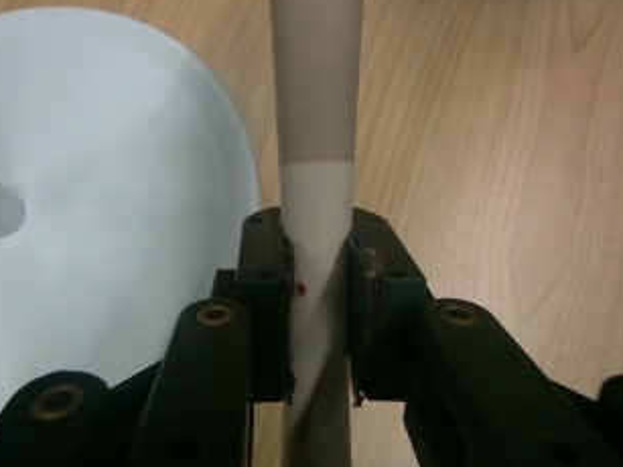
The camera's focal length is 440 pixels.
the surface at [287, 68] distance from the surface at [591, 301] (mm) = 156
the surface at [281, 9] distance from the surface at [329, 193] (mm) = 33
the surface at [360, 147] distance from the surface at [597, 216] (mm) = 97
